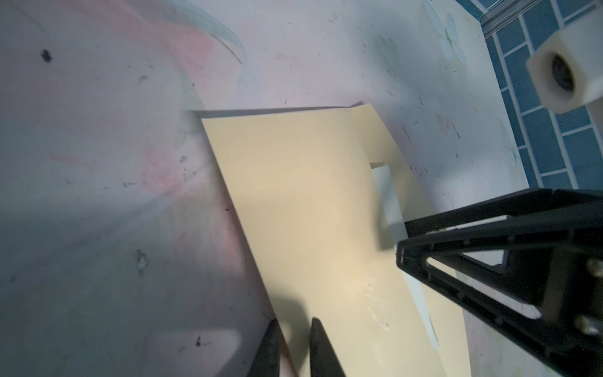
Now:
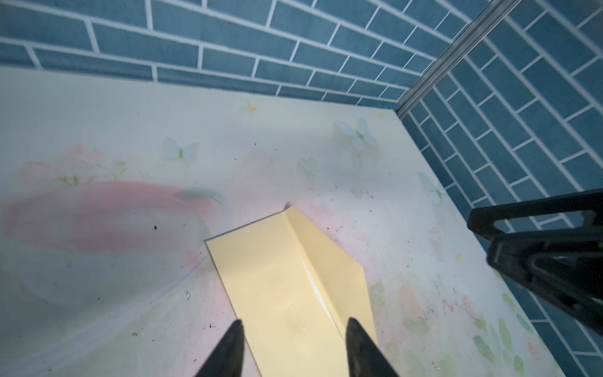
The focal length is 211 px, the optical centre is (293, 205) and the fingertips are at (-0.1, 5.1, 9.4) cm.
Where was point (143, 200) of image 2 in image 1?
out of view
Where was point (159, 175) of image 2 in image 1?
out of view
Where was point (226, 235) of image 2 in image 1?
[245, 118]
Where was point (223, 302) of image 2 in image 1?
[233, 284]
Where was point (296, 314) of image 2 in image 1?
[376, 304]
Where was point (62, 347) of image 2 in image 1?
out of view
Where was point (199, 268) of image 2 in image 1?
[176, 198]
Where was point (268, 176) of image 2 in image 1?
[328, 41]
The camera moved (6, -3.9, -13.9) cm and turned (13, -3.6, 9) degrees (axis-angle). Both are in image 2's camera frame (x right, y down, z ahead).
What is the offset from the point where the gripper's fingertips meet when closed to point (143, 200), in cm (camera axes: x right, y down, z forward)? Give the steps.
Same point in image 1: out of view, so can't triangulate
Depth by eye ≈ 23.2 cm
Right of the camera = (x − centre x) × depth ÷ focal length = (143 − 293) × 23.2 ÷ 211 = -16.5 cm
Down from the camera = (y − centre y) × depth ÷ focal length = (200 − 205) × 23.2 ÷ 211 = -0.5 cm
From the fingertips = (right, down, depth) − fingertips = (-16.5, -0.5, 23.2) − (-0.1, 5.1, 9.4) = (-16.4, -5.6, 13.8) cm
If I closed now, would that point be between the fingertips? no
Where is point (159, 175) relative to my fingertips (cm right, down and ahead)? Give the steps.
Same point in image 1: out of view, so can't triangulate
Depth by eye ≈ 25.2 cm
Right of the camera = (x − centre x) × depth ÷ focal length = (159 − 293) × 25.2 ÷ 211 = -16.0 cm
Down from the camera = (y − centre y) × depth ÷ focal length = (175 − 205) × 25.2 ÷ 211 = -3.6 cm
From the fingertips = (right, down, depth) − fingertips = (-16.0, -3.6, 25.2) − (-0.1, 5.1, 9.4) = (-15.9, -8.7, 15.8) cm
If I closed now, would that point be between the fingertips? no
